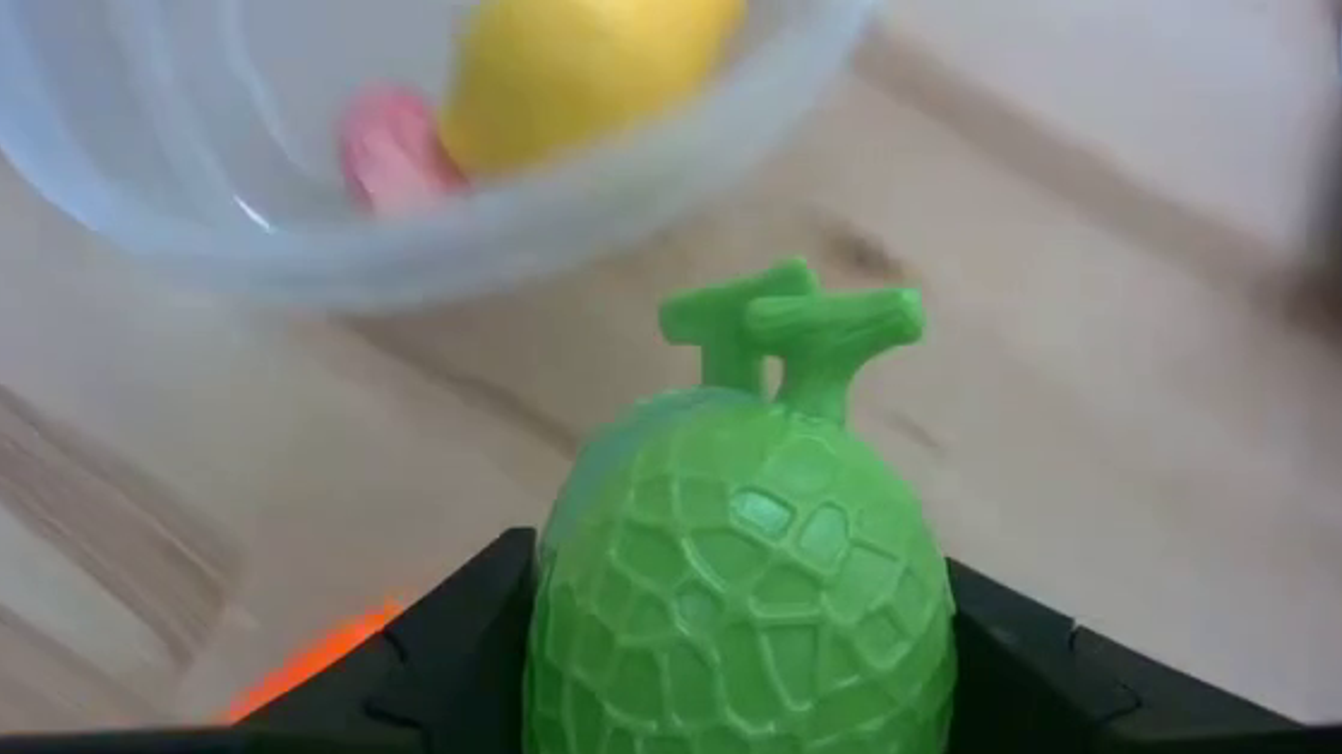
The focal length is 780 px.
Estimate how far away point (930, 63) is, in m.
0.180
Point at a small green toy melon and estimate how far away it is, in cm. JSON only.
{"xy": [740, 671], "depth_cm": 7.0}
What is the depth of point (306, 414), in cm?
18.2
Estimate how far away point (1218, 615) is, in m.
0.175
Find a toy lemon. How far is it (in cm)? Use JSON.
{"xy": [574, 68], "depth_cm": 13.6}
